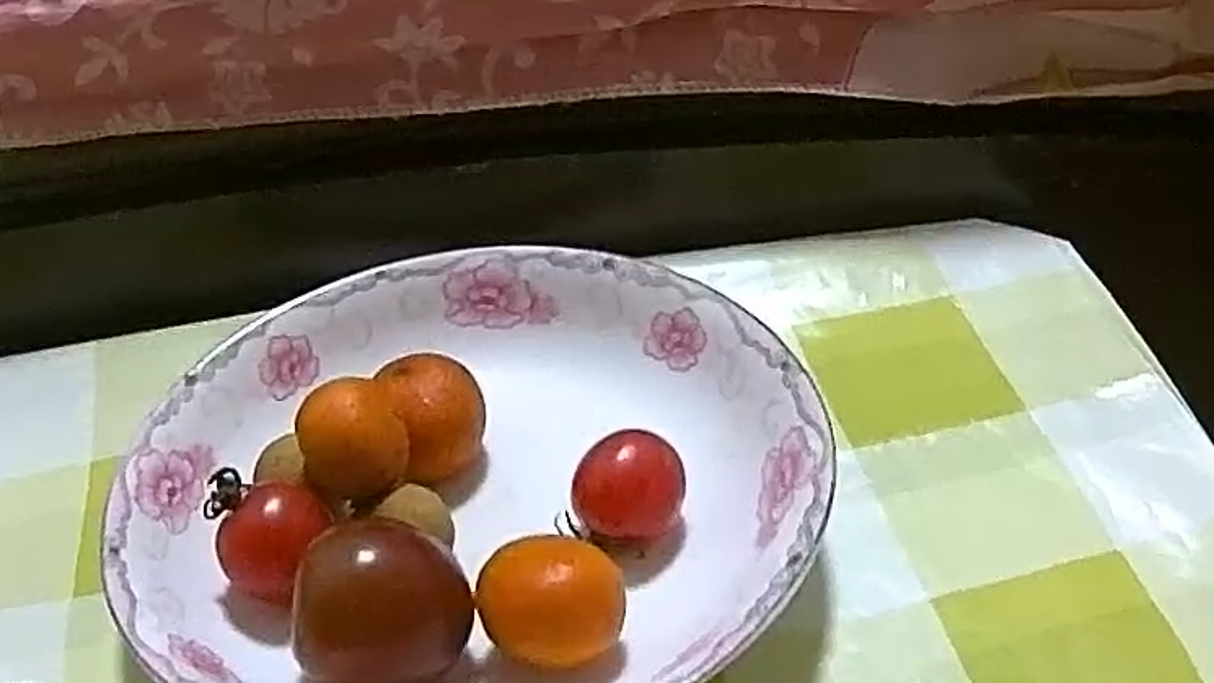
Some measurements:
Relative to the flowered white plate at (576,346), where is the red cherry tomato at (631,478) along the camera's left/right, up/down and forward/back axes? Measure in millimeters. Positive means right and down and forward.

(14, 40, -59)

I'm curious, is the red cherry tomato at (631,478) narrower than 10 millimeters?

no

